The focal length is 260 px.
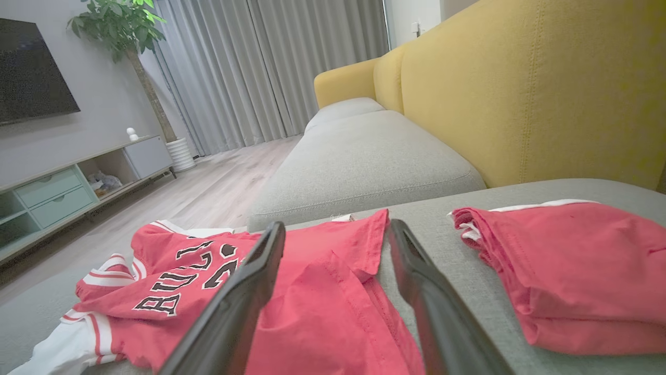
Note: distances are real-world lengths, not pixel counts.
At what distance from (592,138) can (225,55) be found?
3.78 meters

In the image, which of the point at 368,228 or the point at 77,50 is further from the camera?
the point at 77,50

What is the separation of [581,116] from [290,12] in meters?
3.48

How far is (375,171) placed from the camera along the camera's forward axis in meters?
0.59

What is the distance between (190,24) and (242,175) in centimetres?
231.7

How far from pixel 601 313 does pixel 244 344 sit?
20.2 centimetres

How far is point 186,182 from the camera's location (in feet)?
8.33

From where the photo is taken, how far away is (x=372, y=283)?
229mm

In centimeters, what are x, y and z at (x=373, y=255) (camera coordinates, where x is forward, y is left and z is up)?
(26.8, -4.2, -4.9)

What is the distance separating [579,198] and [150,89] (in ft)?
12.01

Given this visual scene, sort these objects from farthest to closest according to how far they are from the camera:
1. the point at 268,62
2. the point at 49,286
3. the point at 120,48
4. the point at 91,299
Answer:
the point at 268,62, the point at 120,48, the point at 49,286, the point at 91,299

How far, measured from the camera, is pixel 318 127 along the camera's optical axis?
1374 mm

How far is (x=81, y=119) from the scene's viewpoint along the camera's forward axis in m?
2.20

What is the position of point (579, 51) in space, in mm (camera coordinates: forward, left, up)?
(374, -381, 243)

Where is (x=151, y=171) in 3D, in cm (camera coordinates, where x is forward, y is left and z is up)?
(248.0, 177.7, 36.9)

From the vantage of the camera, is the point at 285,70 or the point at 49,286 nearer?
the point at 49,286

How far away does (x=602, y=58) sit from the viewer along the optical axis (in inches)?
14.67

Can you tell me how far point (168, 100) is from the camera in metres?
3.31

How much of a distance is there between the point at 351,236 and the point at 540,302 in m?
0.18

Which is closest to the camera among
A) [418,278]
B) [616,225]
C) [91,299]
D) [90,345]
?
[418,278]

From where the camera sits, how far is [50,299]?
15.02 inches

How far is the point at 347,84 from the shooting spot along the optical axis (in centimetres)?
252.8

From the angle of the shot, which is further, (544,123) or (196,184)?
(196,184)
